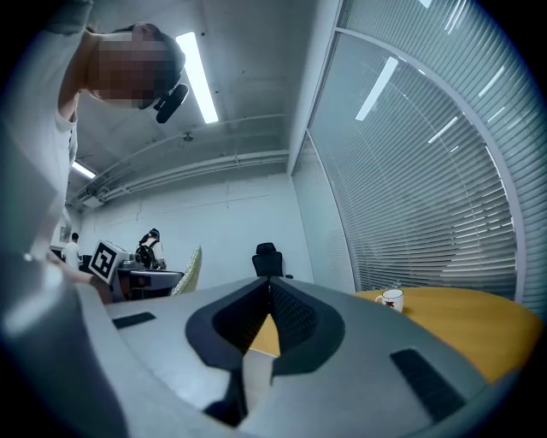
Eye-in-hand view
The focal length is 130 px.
Prompt: Checking: how far is the point at (257,251) from my camera right now? Reply in plain English.
Response: From the lens, the point at (257,251) is about 230 cm away.

Prompt: How much more distant than the point at (326,136) is the point at (243,177)? Reply in plain English.
Response: The point at (243,177) sits deeper in the scene than the point at (326,136), by 173 cm.

Prompt: The point at (244,161) is how far from the camera? Reply in plain English.
Response: The distance from the camera to the point at (244,161) comes out to 246 cm.

Prompt: What depth would a depth sensor at the camera report for the point at (269,129)? Reply in plain English.
Response: The point at (269,129) appears at a camera distance of 254 cm.

Prompt: distance the point at (233,225) and the point at (326,136)
Reply in plain English.
Response: The Euclidean distance from the point at (233,225) to the point at (326,136) measures 218 cm.

Prompt: i need the depth for the point at (251,226)
Reply in plain English.
Response: The distance from the camera to the point at (251,226) is 252 cm.

Prompt: need distance the point at (244,161) to the point at (243,177)
Reply in plain English.
Response: Taking depth into account, the point at (244,161) and the point at (243,177) are 47 cm apart.

Prompt: Need depth of the point at (233,225) from the camera. Reply in plain English.
Response: From where the picture was taken, the point at (233,225) is about 252 cm away.

